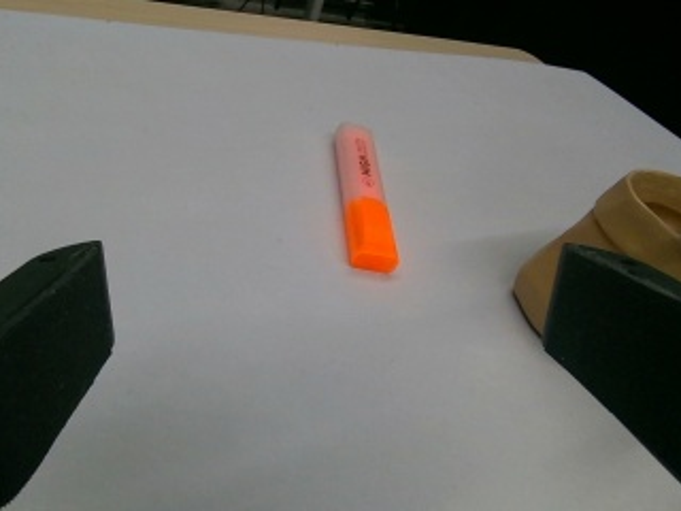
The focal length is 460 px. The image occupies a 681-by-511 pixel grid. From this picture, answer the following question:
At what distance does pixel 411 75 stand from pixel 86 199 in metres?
0.33

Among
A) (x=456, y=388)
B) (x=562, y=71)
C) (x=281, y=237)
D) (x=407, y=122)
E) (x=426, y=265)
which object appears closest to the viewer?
(x=456, y=388)

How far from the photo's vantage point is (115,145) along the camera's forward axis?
0.24 m

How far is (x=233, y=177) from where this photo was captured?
25.3 centimetres

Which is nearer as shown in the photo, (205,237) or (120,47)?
(205,237)

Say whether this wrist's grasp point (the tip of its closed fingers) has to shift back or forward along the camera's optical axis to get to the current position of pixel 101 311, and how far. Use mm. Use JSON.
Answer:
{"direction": "back", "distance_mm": 31}

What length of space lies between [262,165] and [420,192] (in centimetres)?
10.5

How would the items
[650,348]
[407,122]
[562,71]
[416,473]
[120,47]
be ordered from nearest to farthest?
[650,348] → [416,473] → [120,47] → [407,122] → [562,71]

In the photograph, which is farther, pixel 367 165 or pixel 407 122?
pixel 407 122

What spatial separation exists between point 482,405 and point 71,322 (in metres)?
0.18

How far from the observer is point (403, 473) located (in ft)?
0.57

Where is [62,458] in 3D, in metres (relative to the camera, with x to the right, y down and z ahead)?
(-0.086, 0.063, 0.134)

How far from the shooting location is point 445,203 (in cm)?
30.8

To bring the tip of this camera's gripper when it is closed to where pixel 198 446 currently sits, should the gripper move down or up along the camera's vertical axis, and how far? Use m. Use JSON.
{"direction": "down", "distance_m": 0.063}

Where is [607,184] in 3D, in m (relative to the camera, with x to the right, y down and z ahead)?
(0.226, -0.061, 0.413)

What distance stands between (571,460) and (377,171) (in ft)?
0.58

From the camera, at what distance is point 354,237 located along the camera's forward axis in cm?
23.9

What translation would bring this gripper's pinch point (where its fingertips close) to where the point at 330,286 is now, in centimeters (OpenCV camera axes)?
(-0.5, 1.3, 11.2)

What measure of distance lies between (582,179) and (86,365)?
416mm

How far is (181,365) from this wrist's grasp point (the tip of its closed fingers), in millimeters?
91

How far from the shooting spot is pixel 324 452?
167 millimetres

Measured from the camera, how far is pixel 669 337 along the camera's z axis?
2.98 inches

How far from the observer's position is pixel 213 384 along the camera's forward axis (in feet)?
0.55

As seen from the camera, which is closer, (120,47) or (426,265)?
(426,265)

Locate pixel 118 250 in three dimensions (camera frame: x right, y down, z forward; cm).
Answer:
(-9.7, -0.2, 19.3)

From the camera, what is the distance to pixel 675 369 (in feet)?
0.24

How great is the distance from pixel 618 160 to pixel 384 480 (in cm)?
41.8
